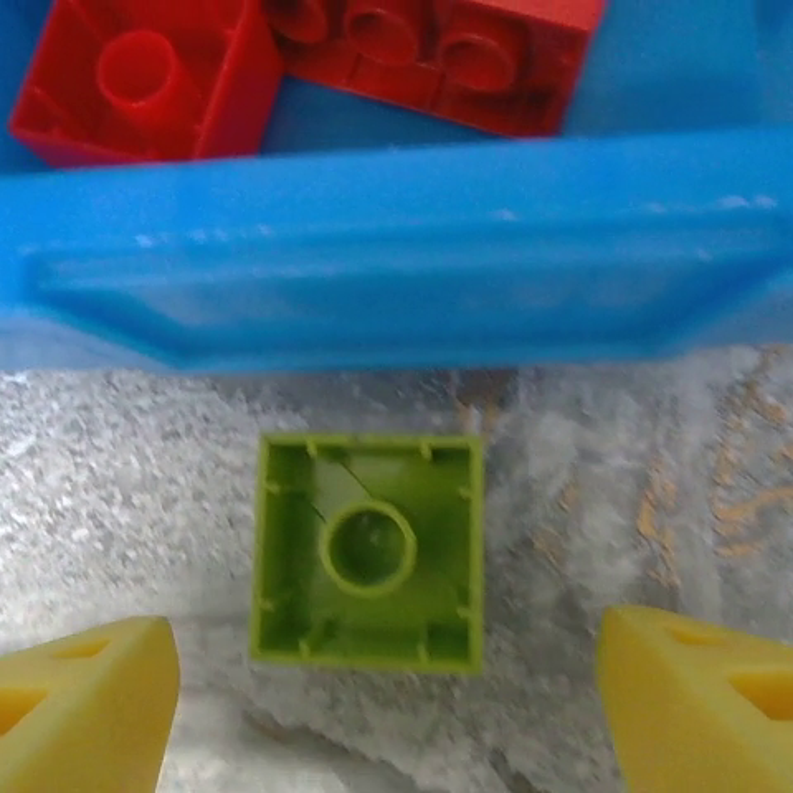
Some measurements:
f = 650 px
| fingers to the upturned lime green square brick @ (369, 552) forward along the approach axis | 1.3 centimetres |
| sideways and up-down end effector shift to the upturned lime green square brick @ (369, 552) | 0.3 centimetres left; 0.6 centimetres up |
